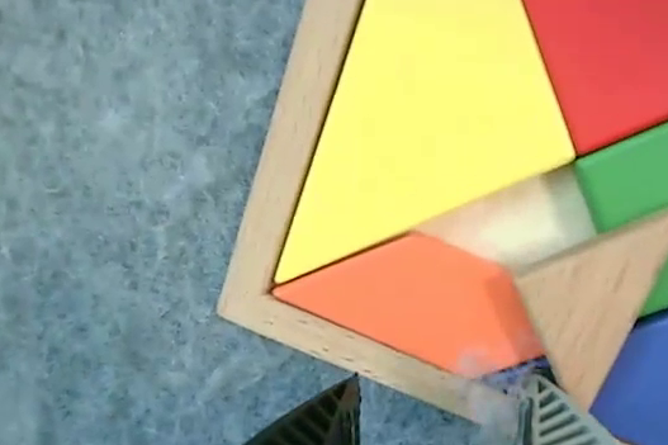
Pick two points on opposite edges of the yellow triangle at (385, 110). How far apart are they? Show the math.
True size ≈ 3.9 cm
Opposite edges: (354, 35), (429, 217)
Size in pixels = √((429 - 354)² + (217 - 35)²) = 197 px
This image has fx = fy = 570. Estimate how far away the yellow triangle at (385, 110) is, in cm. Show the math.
Distance from the camera = focal length · true size / size in pixels = 570 · 3.9 / 197 = 11.3 cm
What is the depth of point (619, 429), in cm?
13.2
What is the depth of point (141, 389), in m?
0.154
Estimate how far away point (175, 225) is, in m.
0.138
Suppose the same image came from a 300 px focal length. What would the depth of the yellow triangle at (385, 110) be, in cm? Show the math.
Distance from the camera = focal length · true size / size in pixels = 300 · 3.9 / 197 = 5.9 cm
